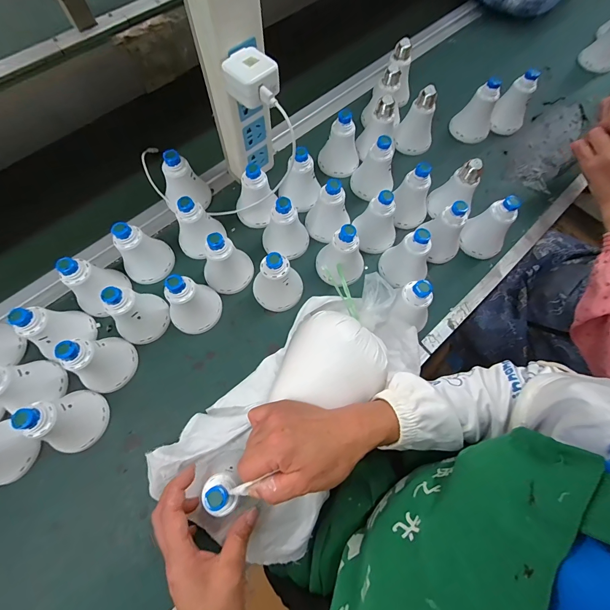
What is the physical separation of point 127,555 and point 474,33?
1.048 metres

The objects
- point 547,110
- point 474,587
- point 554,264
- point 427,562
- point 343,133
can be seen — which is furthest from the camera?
point 554,264

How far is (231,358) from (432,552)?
276 mm

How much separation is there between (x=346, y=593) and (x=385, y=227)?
384mm

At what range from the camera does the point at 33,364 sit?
363 mm

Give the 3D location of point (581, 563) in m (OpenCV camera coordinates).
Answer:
(0.133, 0.124, 0.157)

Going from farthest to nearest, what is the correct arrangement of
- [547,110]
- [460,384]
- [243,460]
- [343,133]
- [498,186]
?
[547,110] > [498,186] > [343,133] > [460,384] > [243,460]

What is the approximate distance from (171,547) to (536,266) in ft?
2.424

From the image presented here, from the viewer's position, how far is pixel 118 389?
385 mm

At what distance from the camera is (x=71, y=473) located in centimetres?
35.8

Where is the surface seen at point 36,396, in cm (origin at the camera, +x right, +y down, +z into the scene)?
(-29.6, 10.0, 35.9)

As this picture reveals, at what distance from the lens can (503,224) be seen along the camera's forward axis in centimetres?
41.6

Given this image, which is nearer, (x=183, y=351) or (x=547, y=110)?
(x=183, y=351)

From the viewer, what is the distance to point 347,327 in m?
0.337

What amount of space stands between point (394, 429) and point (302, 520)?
15.6 centimetres

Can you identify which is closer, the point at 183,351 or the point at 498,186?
the point at 183,351

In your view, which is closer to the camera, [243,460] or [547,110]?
[243,460]

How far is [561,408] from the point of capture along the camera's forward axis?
0.834 ft

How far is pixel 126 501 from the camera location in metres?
0.349

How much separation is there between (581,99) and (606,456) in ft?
2.237

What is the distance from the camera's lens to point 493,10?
0.693 meters

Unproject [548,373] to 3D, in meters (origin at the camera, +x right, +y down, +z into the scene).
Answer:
(0.223, 0.062, 0.296)

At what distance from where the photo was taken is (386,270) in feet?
1.439
